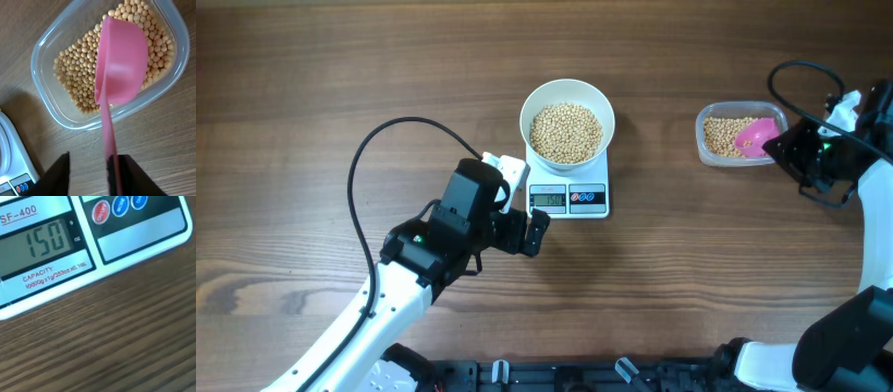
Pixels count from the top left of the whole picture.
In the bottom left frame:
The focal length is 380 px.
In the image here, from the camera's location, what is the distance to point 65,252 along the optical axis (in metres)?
0.222

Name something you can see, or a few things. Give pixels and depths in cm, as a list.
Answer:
- scale (137, 237): 24.1 cm

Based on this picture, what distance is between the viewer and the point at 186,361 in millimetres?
262

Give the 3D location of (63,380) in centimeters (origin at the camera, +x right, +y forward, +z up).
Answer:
(-2.2, 23.0, -5.2)

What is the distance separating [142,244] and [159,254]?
2.5 centimetres

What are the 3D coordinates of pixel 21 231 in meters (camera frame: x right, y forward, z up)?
(-0.044, 0.210, 0.036)

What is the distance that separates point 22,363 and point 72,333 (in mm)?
36

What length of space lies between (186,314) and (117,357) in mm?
58

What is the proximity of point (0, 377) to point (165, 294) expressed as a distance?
0.398ft

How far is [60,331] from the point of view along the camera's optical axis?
233 mm

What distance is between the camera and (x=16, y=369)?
0.221 metres

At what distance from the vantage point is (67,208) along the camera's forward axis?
221mm

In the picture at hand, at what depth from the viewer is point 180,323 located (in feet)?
0.864

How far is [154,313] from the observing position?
257 mm

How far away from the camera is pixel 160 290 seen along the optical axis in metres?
0.260

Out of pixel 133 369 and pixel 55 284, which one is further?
pixel 133 369

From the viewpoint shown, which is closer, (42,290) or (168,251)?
(42,290)
